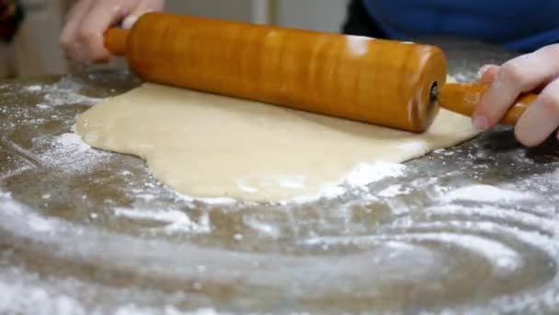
Operator: Depth to the rolling pin handle at (473,97), please. Report lengths in cm. Tell me briefly.
Robot: Estimated at 77.7cm.
Operator: Does pixel (90,141) sit beyond the 30cm mark from the camera? Reply YES or NO.
Robot: YES.
Operator: Estimate depth: the rolling pin at (300,68). Report lengths in cm. Tell me briefly.
Robot: Maybe 81.8cm.
Operator: How much larger is the depth of pixel (484,159) than that of pixel (311,252), in cm? Tell me briefly.
Robot: Around 12.9cm deeper.
Operator: Roughly how far is the rolling pin at (300,68) from the rolled dough at (248,142) in the actual scene, in cm? Tell me briefly.
Robot: Approximately 8.9cm.
Operator: What's the depth of the rolled dough at (248,142) in this frame, in cm? Tell me briefly.
Robot: Somewhere near 77.2cm.
Operator: camera to pixel (344,99) distance pls
Report lengths in cm. Tell me briefly.
Robot: About 80.0cm.
Operator: Distance from the rolling pin handle at (473,97) to pixel (344,99), in cm? Tell me briefly.
Robot: Somewhere around 10.4cm.
